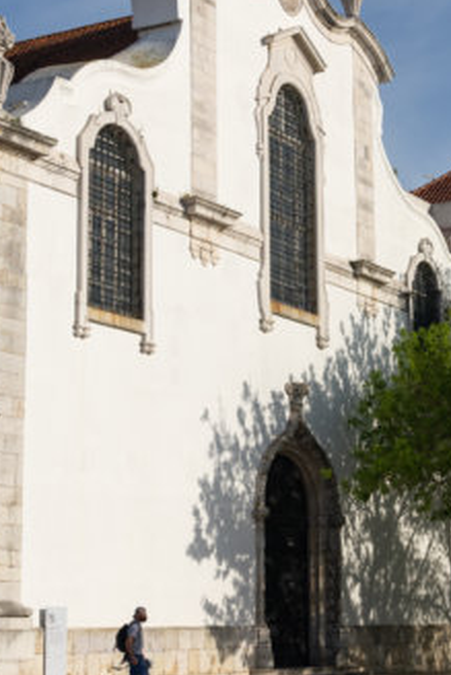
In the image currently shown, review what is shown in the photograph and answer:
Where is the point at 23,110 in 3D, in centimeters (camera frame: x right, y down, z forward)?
(-333, -376, 2597)

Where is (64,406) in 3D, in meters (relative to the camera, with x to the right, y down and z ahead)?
(-2.64, 1.13, 25.89)

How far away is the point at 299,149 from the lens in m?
34.7

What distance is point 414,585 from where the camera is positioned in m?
36.6

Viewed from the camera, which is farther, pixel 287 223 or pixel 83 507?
pixel 287 223

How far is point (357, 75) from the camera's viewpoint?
37.3 m

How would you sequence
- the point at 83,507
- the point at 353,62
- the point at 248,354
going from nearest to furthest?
the point at 83,507, the point at 248,354, the point at 353,62

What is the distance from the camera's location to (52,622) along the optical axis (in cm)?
2454

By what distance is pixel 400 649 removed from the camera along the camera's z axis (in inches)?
1401

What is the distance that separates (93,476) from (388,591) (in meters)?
11.3

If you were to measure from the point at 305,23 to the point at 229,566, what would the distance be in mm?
12779

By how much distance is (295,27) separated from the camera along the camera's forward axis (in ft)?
113

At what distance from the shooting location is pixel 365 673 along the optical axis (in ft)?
111

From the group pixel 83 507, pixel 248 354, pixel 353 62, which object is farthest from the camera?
pixel 353 62

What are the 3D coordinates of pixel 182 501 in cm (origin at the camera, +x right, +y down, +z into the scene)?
(-79, 301, 2896)

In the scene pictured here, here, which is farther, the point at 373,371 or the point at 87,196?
the point at 373,371

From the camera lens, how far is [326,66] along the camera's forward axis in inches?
1405

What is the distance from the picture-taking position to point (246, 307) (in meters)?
31.6

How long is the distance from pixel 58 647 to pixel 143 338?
6093 millimetres

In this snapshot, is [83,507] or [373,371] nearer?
[83,507]

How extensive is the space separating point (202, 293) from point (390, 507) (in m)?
8.52

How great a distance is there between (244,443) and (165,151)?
19.6 feet

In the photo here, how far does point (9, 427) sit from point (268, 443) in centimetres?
865
